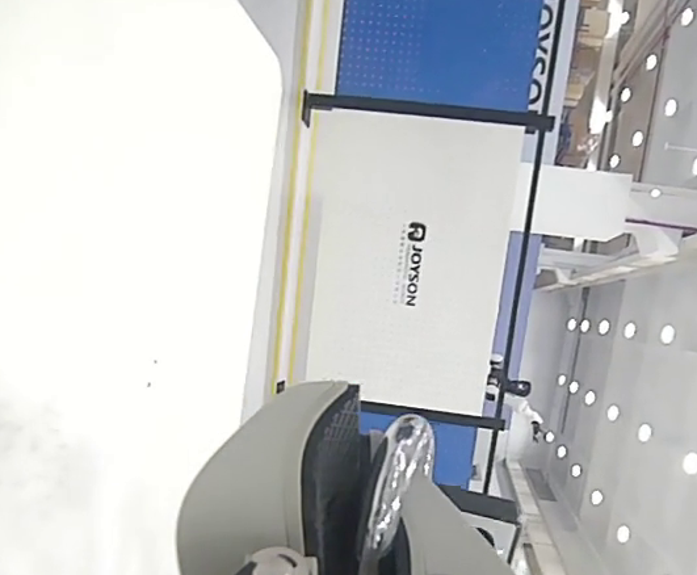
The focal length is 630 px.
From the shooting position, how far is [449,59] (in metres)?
3.061

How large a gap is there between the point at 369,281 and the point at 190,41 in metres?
2.718

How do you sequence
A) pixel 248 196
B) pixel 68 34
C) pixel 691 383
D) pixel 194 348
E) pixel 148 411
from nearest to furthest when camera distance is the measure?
pixel 68 34 < pixel 148 411 < pixel 194 348 < pixel 248 196 < pixel 691 383

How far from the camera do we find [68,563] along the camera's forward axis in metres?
0.353

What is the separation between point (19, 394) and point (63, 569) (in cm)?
12.2

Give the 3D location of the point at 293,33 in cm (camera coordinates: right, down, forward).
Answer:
(-22.4, -102.1, 288.2)

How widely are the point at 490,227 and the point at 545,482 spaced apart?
21.552 feet

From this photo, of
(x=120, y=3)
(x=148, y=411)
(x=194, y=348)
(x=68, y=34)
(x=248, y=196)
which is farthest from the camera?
(x=248, y=196)

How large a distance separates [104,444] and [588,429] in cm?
889.4

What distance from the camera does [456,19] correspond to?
120.22 inches

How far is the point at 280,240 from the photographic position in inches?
122.30

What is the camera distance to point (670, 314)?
8.320 m

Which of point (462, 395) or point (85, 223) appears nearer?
point (85, 223)

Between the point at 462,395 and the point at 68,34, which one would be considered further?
the point at 462,395

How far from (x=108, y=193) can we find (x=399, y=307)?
9.131ft

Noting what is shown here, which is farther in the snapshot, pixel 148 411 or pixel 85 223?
pixel 148 411

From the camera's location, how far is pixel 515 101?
3010 mm

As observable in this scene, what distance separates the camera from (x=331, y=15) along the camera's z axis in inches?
124.86

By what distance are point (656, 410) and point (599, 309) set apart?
159.2cm

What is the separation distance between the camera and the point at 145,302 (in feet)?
1.403

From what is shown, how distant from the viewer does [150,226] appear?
42.6cm

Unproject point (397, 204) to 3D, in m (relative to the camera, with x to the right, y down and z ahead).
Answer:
(0.230, -0.380, 3.124)

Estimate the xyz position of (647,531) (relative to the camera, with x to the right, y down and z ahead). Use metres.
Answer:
(3.963, 3.117, 7.631)
